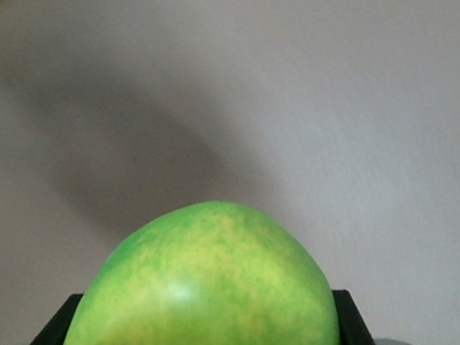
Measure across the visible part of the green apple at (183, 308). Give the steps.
True size ≈ 6.9 cm
Edge pixels: (77, 308), (335, 308)
Size in pixels = 335 − 77 = 258 px
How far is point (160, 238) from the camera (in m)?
0.118
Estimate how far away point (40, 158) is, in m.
0.250
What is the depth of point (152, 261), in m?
0.112
